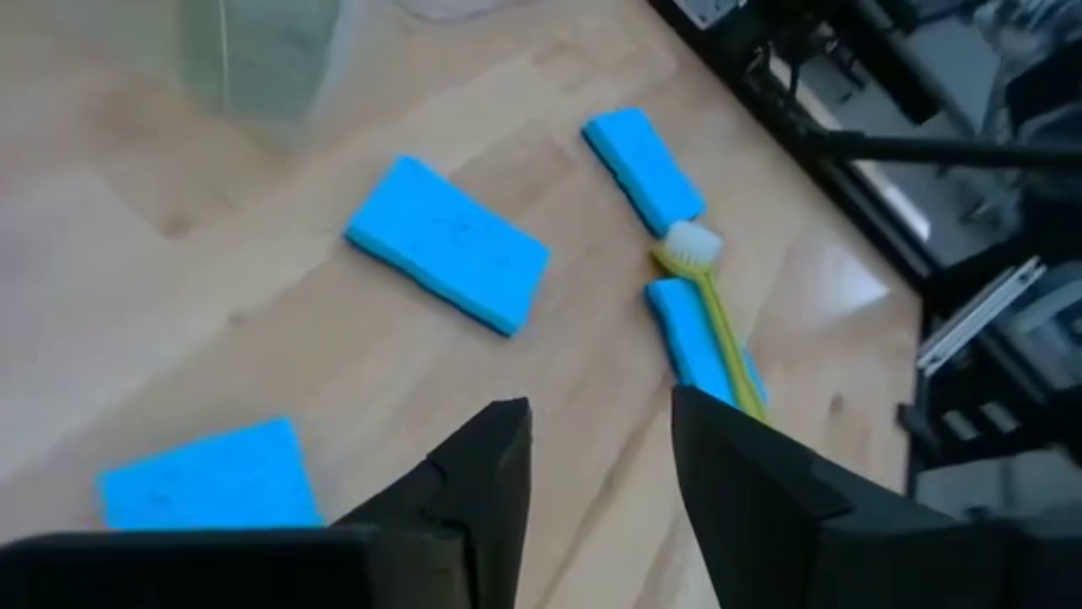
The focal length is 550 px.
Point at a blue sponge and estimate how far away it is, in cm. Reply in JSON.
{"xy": [475, 261], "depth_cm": 30.4}
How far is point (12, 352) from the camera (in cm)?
19.6
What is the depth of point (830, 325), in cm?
50.0
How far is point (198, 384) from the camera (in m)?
0.222
